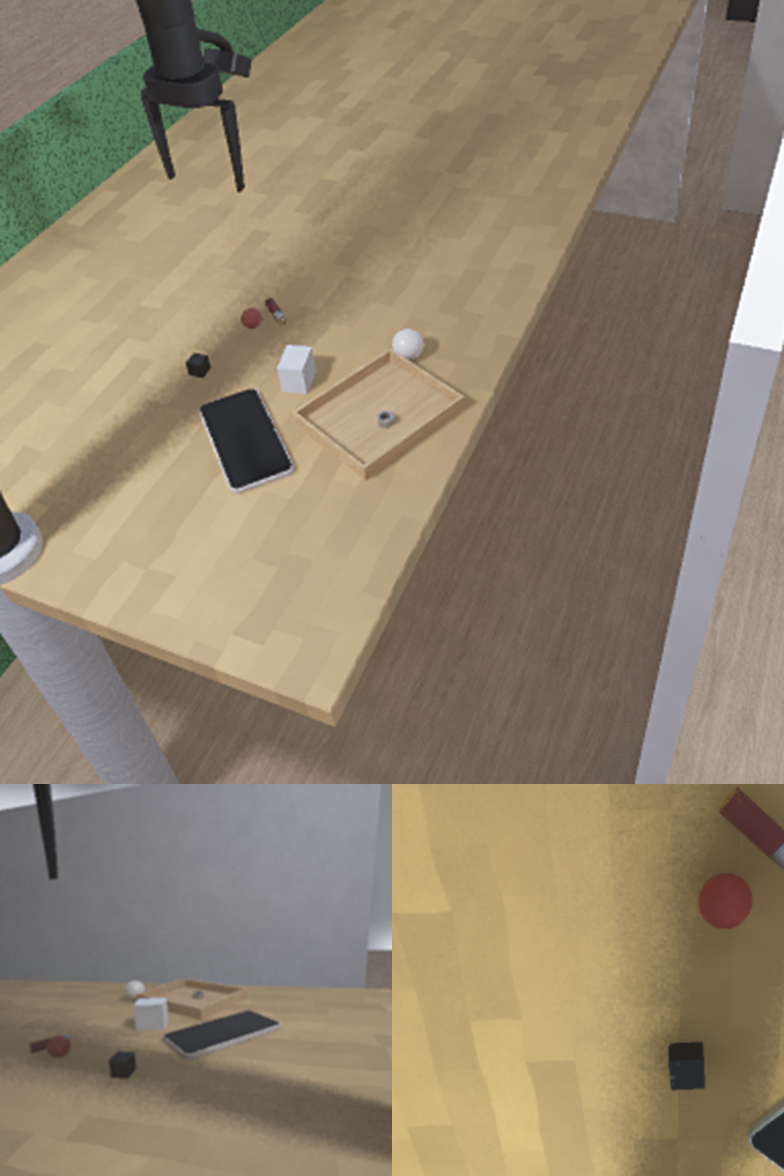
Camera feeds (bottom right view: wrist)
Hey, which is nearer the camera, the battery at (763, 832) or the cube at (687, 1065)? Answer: The battery is nearer.
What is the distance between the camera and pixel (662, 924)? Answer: 33.1 cm or so.
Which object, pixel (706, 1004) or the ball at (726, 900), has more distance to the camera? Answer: Looks like pixel (706, 1004).
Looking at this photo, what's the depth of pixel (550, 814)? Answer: Somewhere near 31.7 cm.
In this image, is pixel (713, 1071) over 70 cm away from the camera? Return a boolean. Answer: False
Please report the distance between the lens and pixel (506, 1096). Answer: The camera is 39.7 cm from pixel (506, 1096).
